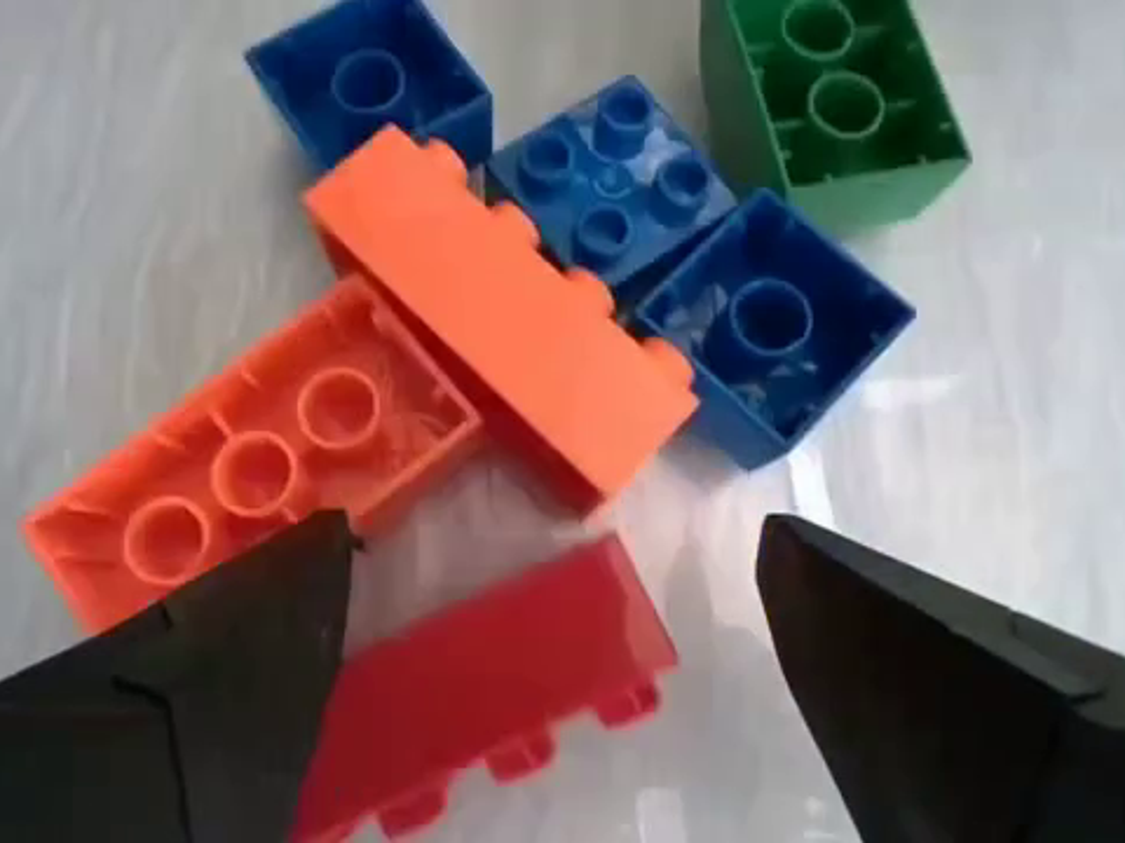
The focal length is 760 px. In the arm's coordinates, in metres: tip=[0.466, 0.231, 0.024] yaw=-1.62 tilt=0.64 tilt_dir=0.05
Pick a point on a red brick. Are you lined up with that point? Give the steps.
Red brick: at (486, 680)
Spot straight below the gripper: (555, 559)
Error right in the picture ≈ -0.010 m
Error up in the picture ≈ -0.018 m
Picture right, in the arm's axes = (cos(yaw), sin(yaw)) = (cos(-1.62), sin(-1.62)) = (-0.049, -0.999)
Picture up, in the arm's axes = (-sin(yaw), cos(yaw)) = (0.999, -0.049)
Move = error right × picture right + error up × picture up = -0.010 × (-0.049, -0.999) + (-0.018) × (0.999, -0.049) = (-0.017, 0.011) m
Goal = tip + move = (0.466, 0.231) + (-0.017, 0.011) = (0.449, 0.242) m
Distance to move = √((-0.017)² + 0.011²) = 0.02025 m
Lined up (within 0.02 m)? 0.02025 ≥ 0.02, so no
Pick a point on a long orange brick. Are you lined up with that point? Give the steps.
Long orange brick: at (498, 317)
Spot straight below the gripper: (555, 559)
Error right in the picture ≈ -0.009 m
Error up in the picture ≈ 0.032 m
Picture right, in the arm's axes = (cos(yaw), sin(yaw)) = (cos(-1.62), sin(-1.62)) = (-0.049, -0.999)
Picture up, in the arm's axes = (-sin(yaw), cos(yaw)) = (0.999, -0.049)
Move = error right × picture right + error up × picture up = -0.009 × (-0.049, -0.999) + 0.032 × (0.999, -0.049) = (0.032, 0.007) m
Goal = tip + move = (0.466, 0.231) + (0.032, 0.007) = (0.498, 0.238) m
Distance to move = √(0.032² + 0.007²) = 0.033 m
Lined up (within 0.02 m)? 0.033 ≥ 0.02, so no
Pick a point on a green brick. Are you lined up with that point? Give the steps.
Green brick: at (833, 106)
Spot straight below the gripper: (555, 559)
Error right in the picture ≈ 0.048 m
Error up in the picture ≈ 0.074 m
Picture right, in the arm's axes = (cos(yaw), sin(yaw)) = (cos(-1.62), sin(-1.62)) = (-0.049, -0.999)
Picture up, in the arm's axes = (-sin(yaw), cos(yaw)) = (0.999, -0.049)
Move = error right × picture right + error up × picture up = 0.048 × (-0.049, -0.999) + 0.074 × (0.999, -0.049) = (0.072, -0.052) m
Goal = tip + move = (0.466, 0.231) + (0.072, -0.052) = (0.538, 0.179) m
Distance to move = √(0.072² + (-0.052)²) = 0.089 m
Lined up (within 0.02 m)? 0.089 ≥ 0.02, so no
